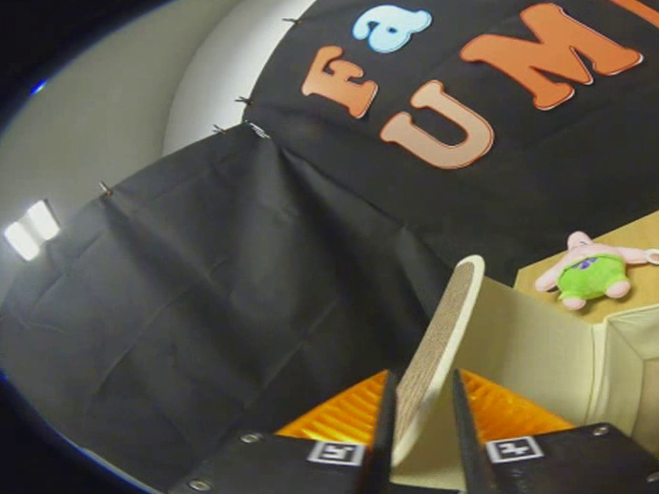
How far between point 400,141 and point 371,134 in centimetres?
10.0

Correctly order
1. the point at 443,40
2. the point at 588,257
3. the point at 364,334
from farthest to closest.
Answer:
the point at 364,334 → the point at 443,40 → the point at 588,257

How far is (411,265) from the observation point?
108.0cm

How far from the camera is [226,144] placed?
1028 mm

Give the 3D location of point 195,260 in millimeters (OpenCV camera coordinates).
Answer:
(-394, 38, 846)

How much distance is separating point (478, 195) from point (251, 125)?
0.88 meters

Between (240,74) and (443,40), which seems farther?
(240,74)

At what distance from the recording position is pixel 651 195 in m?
0.45

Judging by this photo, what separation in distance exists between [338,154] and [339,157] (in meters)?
0.02

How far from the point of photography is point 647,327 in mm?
174

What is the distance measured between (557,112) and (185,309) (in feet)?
3.60

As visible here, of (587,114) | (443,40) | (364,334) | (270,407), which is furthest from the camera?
(364,334)

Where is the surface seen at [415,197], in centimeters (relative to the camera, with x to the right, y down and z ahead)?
(27.4, -18.8, 98.5)

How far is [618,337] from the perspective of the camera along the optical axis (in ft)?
0.65

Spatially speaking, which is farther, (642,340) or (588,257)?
(588,257)

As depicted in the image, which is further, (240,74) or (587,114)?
(240,74)

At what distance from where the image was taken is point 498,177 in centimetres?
75.9

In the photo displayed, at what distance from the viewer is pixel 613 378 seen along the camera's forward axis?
0.17 meters

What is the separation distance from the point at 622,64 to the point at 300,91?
954mm

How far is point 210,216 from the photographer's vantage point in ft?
3.00

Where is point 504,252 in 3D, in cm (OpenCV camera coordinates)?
(57.0, 1.4, 90.9)

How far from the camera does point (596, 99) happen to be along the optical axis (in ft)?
1.42

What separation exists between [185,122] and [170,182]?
29.21 inches
